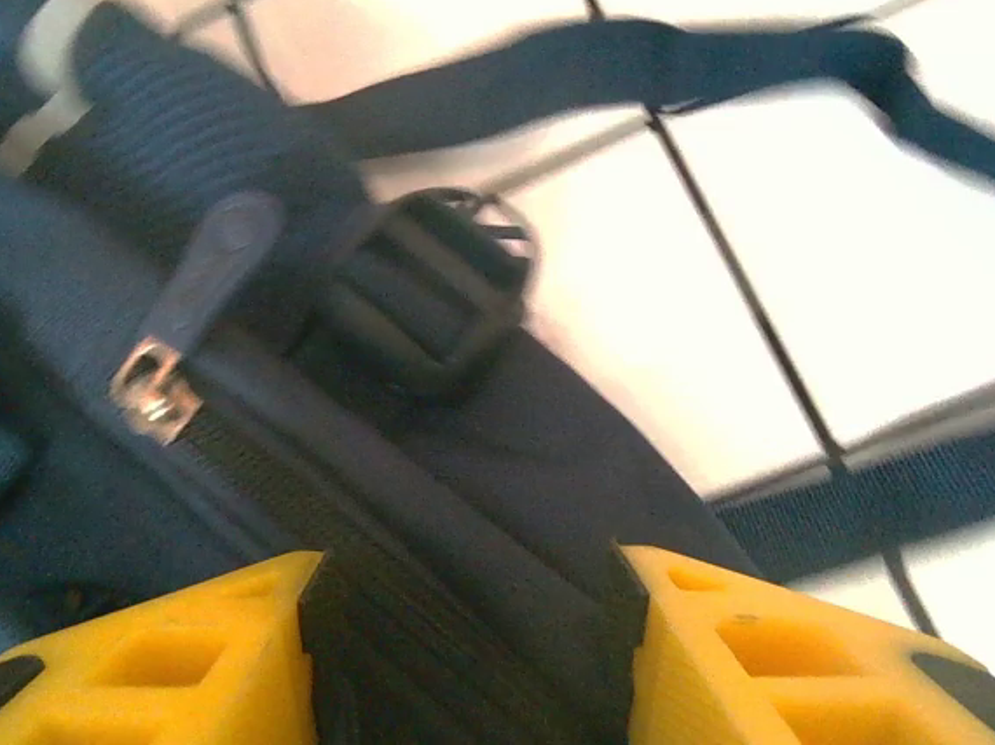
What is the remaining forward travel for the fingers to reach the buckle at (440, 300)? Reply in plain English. Measured along the approach axis, the fingertips are short of the buckle at (440, 300) by 60 millimeters.
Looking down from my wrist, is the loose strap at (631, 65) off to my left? No.
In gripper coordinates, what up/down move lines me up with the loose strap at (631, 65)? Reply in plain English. The TCP, moving up or down in gripper coordinates to center on the loose strap at (631, 65), needs to go 54 millimeters up.
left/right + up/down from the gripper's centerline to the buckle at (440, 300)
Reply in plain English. Aiming the tool tip at the buckle at (440, 300) without moving forward requires 5 millimeters left and 16 millimeters up.
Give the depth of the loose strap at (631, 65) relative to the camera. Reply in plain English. As far as I can tell, the loose strap at (631, 65) is 190 millimeters from the camera.
